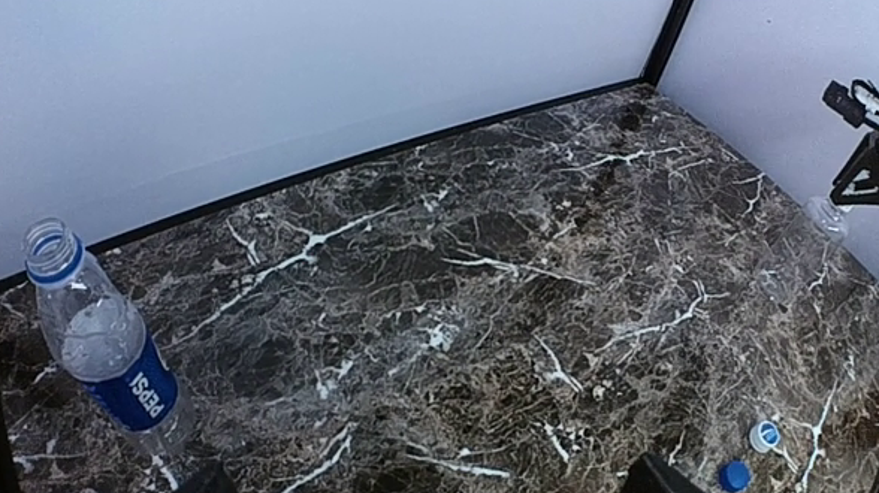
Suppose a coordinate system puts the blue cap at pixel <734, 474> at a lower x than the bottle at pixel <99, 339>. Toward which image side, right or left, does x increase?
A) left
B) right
A
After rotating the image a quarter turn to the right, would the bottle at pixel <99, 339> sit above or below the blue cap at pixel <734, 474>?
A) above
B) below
A
